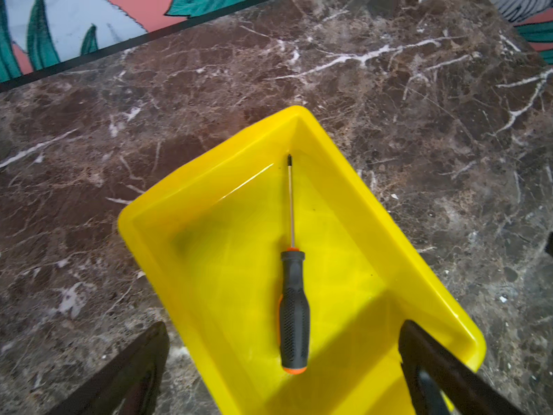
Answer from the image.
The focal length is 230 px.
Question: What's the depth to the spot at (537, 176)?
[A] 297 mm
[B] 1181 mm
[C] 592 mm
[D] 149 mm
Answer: [A]

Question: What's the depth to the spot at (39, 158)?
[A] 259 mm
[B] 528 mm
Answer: [A]

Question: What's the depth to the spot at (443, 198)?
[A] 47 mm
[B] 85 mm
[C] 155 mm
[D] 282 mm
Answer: [D]

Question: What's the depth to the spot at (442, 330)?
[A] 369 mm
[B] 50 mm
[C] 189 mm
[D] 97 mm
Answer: [C]

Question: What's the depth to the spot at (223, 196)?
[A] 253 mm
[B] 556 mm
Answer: [A]

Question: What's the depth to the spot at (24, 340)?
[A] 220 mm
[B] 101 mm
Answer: [A]

